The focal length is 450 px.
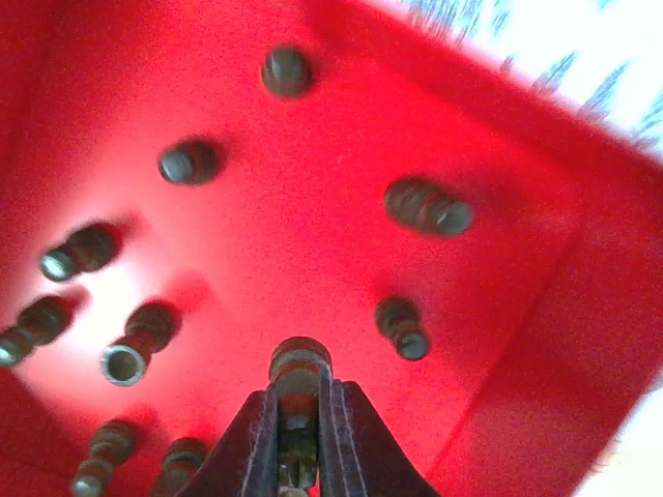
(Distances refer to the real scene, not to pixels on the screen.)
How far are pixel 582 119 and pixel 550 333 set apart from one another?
79 millimetres

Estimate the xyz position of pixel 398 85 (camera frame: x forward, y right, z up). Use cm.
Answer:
(14.2, 2.1, 5.1)

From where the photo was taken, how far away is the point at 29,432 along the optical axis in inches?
6.22

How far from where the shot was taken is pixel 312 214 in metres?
0.150

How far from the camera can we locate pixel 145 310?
14.8 centimetres

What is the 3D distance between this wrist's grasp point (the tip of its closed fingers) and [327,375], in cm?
0.9

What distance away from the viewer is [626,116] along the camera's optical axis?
15.6cm

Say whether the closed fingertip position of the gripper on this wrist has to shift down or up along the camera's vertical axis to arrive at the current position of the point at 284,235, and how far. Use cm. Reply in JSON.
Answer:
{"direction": "up", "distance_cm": 3.9}

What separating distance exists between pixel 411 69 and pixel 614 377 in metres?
0.100

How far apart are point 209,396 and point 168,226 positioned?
6.5 cm

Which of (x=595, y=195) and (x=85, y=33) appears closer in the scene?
(x=85, y=33)

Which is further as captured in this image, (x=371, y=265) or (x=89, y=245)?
(x=371, y=265)

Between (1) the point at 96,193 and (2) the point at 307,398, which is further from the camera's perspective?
(1) the point at 96,193

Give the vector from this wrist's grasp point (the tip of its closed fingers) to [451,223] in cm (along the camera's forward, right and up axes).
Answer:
(1.7, 3.5, 4.1)

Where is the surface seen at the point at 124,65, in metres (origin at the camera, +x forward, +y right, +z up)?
(0.133, -0.064, 0.057)

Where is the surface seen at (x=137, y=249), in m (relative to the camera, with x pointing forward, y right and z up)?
(0.146, -0.066, 0.000)

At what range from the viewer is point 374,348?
0.537ft

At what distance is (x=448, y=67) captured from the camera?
4.23 inches

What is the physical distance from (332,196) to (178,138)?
0.174 ft

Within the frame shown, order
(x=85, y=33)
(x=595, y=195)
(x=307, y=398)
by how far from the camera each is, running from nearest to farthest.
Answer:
(x=307, y=398) → (x=85, y=33) → (x=595, y=195)

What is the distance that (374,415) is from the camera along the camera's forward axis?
74mm

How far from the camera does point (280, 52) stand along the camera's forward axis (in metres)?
0.112

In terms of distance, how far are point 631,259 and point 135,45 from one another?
0.159 m

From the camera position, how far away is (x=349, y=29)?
12.4 cm

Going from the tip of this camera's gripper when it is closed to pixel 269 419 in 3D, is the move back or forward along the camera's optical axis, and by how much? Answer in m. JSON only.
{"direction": "back", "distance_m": 0.020}

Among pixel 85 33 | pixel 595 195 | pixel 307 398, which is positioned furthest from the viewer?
pixel 595 195
